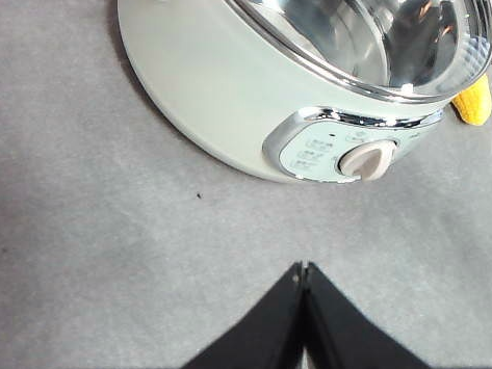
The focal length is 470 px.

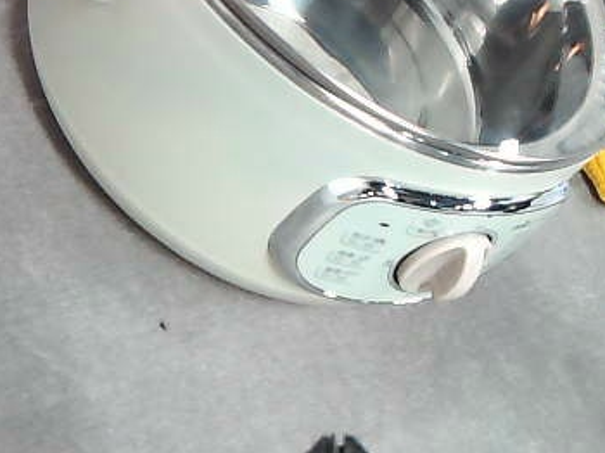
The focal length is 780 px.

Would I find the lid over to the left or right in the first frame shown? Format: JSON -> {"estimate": "right"}
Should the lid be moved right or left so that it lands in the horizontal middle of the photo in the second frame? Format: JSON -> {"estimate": "left"}
